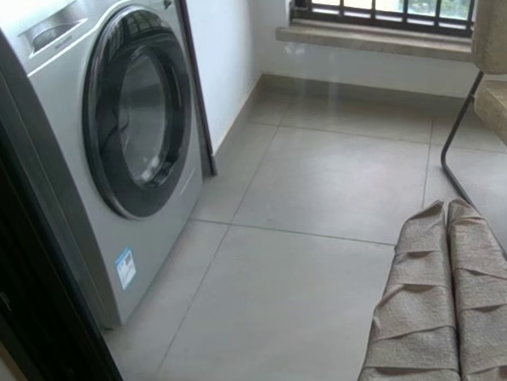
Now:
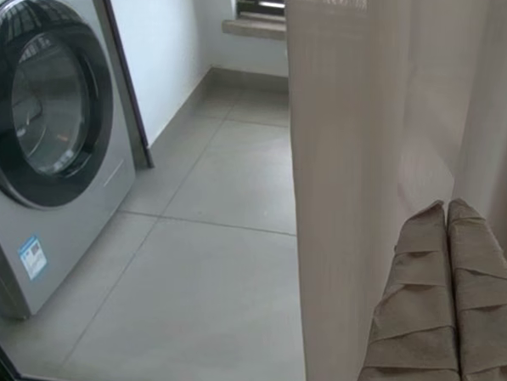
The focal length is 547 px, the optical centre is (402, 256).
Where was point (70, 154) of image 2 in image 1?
[155, 164]
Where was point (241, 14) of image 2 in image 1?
[294, 21]
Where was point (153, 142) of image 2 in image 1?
[216, 150]
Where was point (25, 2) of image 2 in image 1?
[128, 15]
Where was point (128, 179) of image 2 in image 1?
[197, 187]
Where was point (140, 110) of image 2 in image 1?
[207, 117]
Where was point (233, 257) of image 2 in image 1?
[308, 263]
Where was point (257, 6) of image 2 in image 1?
[310, 13]
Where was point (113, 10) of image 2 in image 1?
[189, 20]
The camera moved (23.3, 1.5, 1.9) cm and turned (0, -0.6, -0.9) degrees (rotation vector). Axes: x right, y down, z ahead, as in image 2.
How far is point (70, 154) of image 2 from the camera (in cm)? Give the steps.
Same point in image 1: (155, 164)
Lens distortion: too large to triangulate
Estimated depth ≈ 134.4 cm
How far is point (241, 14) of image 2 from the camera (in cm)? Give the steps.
Same point in image 1: (294, 21)
Lens distortion: small
Without the rotation = (294, 21) rotated by (0, 0.6, 0.9) degrees = (304, 20)
Parallax in x = 304 - 241 = 63 px
Pixels from centre = 304 - 402 = -98 px
Depth = (focal length × move right - pixels from centre × move ahead) / parallax = (547 × 23.3 - (-98) × 1.9) / 63 = (12745.1 - (-186.2)) / 63 = 12931.3 / 63 = 205.3 cm
